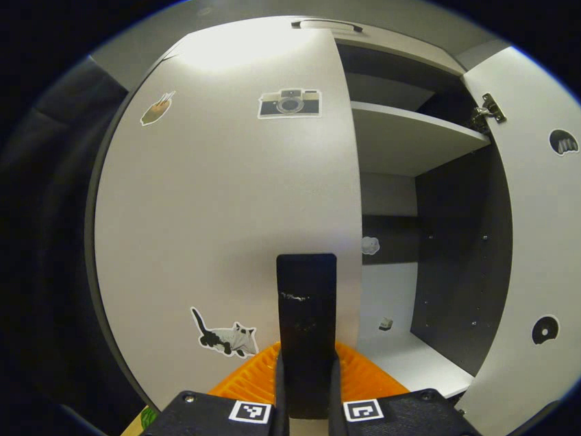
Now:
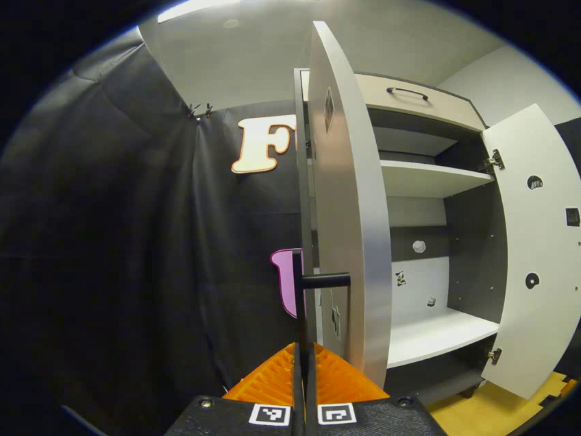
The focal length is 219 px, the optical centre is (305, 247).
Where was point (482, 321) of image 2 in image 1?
[453, 368]
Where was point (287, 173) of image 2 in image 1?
hidden
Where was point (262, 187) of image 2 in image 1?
hidden
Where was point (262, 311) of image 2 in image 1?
hidden
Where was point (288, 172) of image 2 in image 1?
hidden
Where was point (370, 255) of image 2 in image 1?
moved
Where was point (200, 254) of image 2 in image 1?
hidden
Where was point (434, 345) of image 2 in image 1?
hidden
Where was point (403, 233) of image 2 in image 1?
hidden
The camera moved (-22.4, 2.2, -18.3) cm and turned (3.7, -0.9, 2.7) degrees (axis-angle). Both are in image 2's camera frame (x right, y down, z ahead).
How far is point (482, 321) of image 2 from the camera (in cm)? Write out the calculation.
In image 1: (453, 368)
Lens distortion: too large to triangulate
Depth ≈ 45.1 cm
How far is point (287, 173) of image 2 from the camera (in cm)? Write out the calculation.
In image 1: hidden, so can't triangulate
Depth ≈ 72.1 cm
